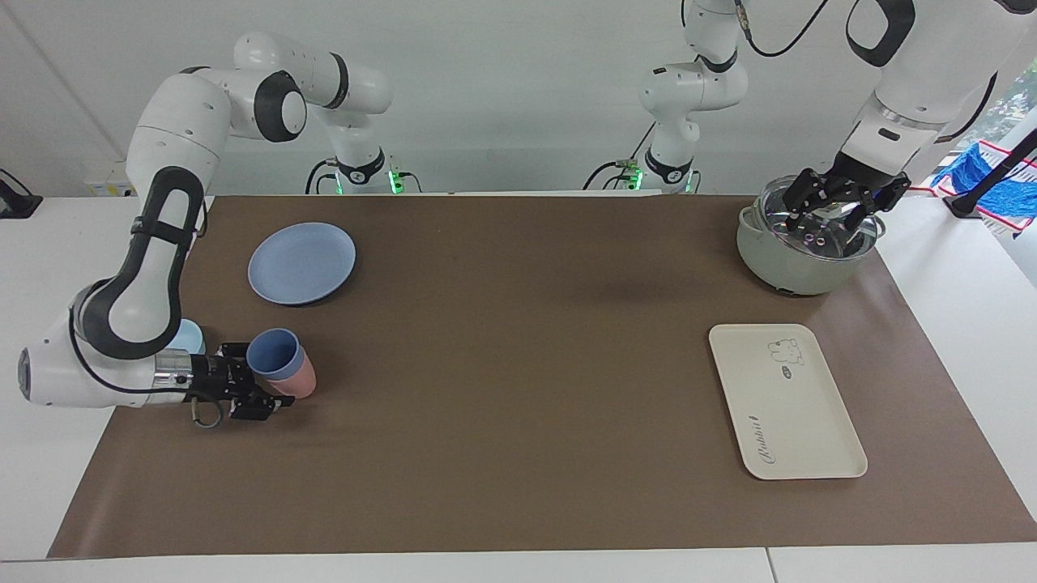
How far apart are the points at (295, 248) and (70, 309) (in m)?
0.519
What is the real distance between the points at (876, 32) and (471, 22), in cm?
121.4
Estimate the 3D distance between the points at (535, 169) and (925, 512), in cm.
155.5
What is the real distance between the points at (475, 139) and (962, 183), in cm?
215.0
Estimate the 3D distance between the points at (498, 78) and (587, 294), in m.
0.944
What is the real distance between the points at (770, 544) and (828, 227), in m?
0.684
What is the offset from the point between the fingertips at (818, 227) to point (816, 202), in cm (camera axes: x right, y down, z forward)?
-3.9, -2.6, -5.9
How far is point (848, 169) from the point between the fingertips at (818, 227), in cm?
13.0
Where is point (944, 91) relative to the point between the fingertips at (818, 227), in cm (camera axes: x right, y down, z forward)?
-0.6, -11.2, -22.6
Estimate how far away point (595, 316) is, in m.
1.045
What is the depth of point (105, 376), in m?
0.654
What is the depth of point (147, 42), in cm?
150.7
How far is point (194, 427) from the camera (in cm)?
88.7
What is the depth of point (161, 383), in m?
0.703
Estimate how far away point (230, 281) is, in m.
1.081
